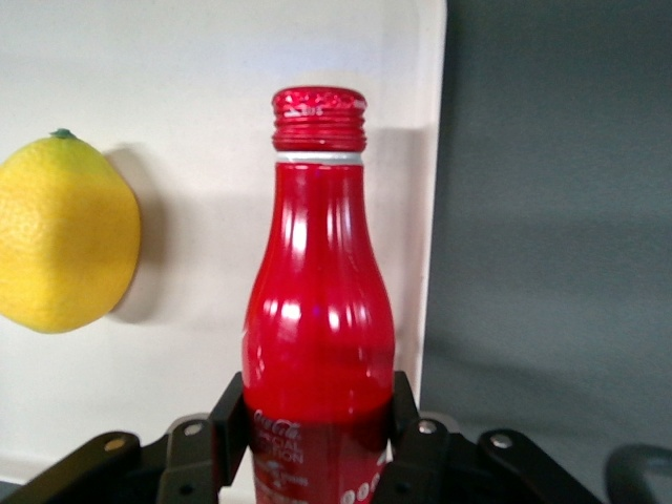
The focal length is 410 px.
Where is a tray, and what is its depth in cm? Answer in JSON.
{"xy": [166, 84], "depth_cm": 18.9}
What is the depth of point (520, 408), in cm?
18.5
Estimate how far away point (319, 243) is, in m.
0.106
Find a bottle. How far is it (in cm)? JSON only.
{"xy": [318, 336], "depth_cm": 10.5}
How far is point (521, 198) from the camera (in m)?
0.173
